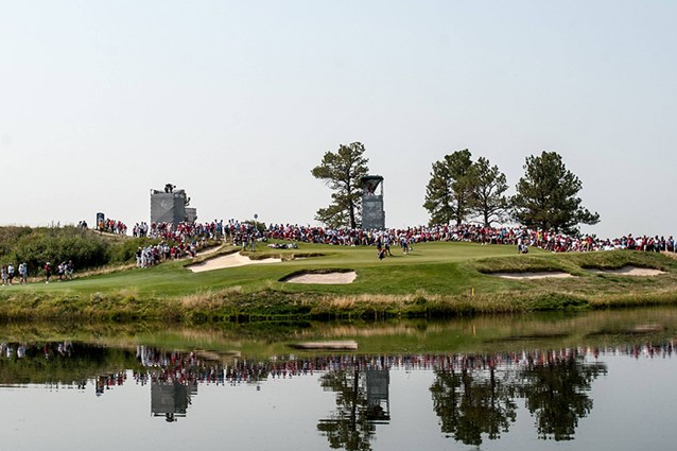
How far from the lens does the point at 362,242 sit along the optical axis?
7725cm

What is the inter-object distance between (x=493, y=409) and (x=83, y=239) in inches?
2075

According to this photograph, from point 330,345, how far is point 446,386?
11.0 metres

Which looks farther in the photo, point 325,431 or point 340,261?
point 340,261

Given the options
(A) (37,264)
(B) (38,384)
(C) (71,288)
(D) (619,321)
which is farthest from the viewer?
(A) (37,264)

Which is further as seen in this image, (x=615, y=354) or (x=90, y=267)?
(x=90, y=267)

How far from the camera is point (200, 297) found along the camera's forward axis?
48.9 metres

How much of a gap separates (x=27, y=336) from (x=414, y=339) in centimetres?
1682

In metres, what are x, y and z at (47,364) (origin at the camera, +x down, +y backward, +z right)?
(4.57, -32.59, -9.58)

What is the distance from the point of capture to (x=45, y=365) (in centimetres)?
3234

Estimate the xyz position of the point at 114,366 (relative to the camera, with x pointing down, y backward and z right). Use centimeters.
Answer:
(450, -3159, -715)

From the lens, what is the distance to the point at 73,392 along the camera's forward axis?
26.7 meters

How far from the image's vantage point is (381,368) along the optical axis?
2884 cm

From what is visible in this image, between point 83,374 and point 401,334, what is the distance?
13.5 meters

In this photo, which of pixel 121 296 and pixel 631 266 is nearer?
pixel 121 296

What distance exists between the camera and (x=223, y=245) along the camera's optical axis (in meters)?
68.2

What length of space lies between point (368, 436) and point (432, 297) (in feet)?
96.0

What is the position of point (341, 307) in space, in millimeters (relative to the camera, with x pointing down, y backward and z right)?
(3937, -47820, 127)

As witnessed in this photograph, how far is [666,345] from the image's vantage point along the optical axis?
33317 mm

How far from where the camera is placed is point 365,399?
24058mm

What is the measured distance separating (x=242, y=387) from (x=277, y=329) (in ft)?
55.2

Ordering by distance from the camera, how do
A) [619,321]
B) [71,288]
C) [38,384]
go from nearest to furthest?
[38,384]
[619,321]
[71,288]

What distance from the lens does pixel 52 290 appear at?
174ft
